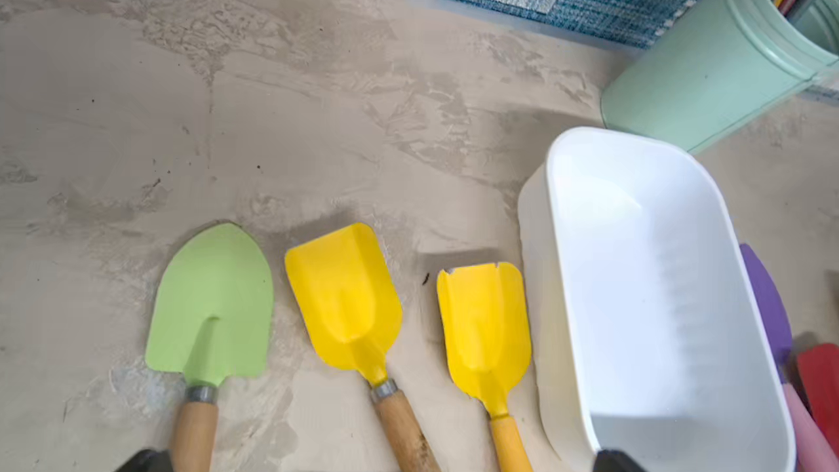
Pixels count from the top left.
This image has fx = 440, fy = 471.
**With axes x right, y down, z forward, give the vector in cm that goes from the camera to the yellow shovel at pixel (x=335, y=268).**
(-3.2, 2.9, 29.5)

